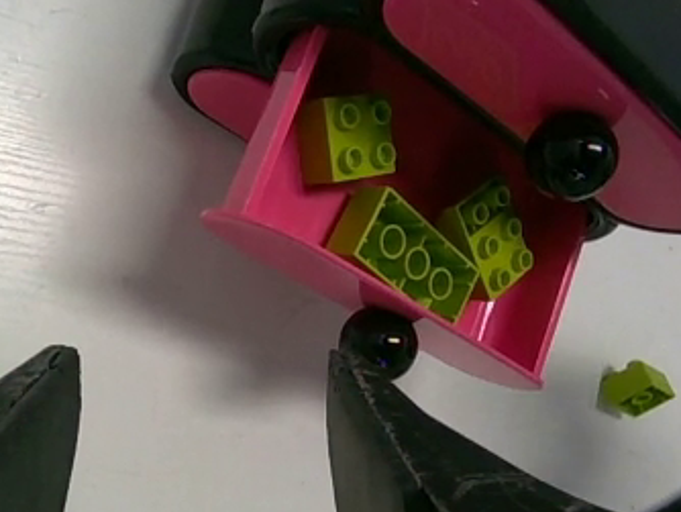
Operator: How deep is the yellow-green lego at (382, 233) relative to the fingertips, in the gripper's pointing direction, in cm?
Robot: About 12.7 cm, forward only.
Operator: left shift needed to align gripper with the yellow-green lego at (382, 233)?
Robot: no
